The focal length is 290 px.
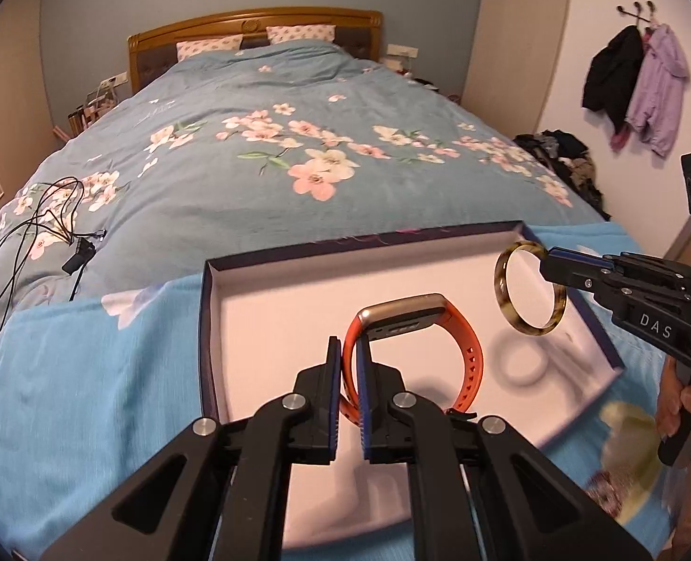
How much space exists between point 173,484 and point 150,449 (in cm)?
12.6

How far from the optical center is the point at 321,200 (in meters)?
0.397

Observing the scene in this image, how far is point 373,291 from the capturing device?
8.82 inches

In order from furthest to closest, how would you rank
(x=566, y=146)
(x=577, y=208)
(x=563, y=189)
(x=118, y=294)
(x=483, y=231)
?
(x=566, y=146) → (x=563, y=189) → (x=577, y=208) → (x=483, y=231) → (x=118, y=294)

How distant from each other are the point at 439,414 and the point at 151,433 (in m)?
0.171

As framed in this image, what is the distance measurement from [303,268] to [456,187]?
0.393 m

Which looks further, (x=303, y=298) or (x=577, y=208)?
(x=577, y=208)

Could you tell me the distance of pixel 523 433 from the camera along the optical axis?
0.154 m

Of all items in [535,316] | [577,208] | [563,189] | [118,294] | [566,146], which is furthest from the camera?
[566,146]

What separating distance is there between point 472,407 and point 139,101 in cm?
151.4

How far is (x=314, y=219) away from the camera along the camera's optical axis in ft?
1.267

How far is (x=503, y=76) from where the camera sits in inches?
59.32

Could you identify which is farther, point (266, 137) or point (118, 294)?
point (266, 137)

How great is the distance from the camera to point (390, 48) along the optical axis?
5.376 feet

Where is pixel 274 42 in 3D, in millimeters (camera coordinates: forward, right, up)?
(1298, -439, 1459)

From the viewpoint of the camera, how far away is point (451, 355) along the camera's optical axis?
193mm

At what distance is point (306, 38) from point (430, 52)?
1.067 m

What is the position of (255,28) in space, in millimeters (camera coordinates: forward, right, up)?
(1264, -584, 1612)

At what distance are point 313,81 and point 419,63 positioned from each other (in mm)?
1313

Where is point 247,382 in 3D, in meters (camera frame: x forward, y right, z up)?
(0.169, -0.062, -0.065)

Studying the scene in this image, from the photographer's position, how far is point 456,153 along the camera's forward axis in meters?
0.643

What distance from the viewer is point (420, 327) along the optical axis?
127 millimetres

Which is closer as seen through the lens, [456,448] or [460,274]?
[456,448]
